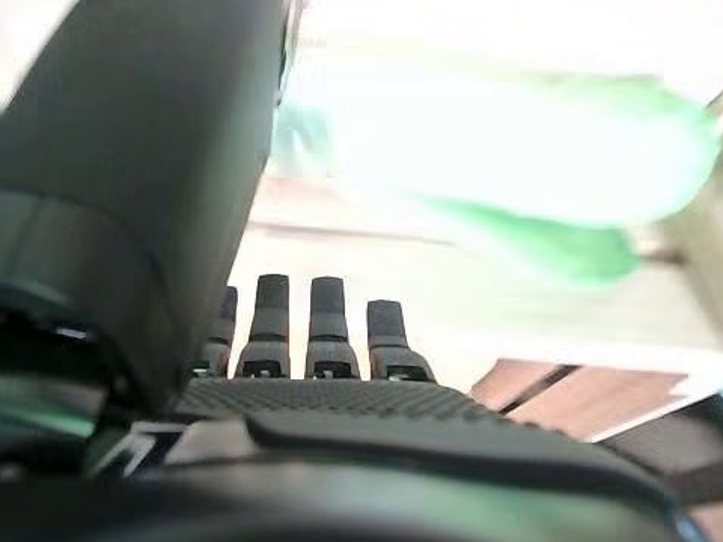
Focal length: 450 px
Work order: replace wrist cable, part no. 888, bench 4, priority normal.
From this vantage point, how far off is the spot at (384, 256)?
About 0.294 meters.
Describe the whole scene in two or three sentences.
A black robotic hand with a textured palm and several jointed fingers fills the lower and left parts of the view. Beyond it is a pale, brightly lit surface with a blurry, washed-out green and white object at the upper right. A reddish-brown area with a dark line across it is visible at the lower right.
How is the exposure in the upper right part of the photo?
Very bright and overexposed
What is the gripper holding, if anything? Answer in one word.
Nothing
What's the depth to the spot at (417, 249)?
Around 0.300 meters.
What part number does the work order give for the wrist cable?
Part no. 888
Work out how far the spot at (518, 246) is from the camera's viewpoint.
It's roughly 0.287 meters from the lens.
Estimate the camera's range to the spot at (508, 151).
The spot at (508, 151) sits about 0.256 meters away.
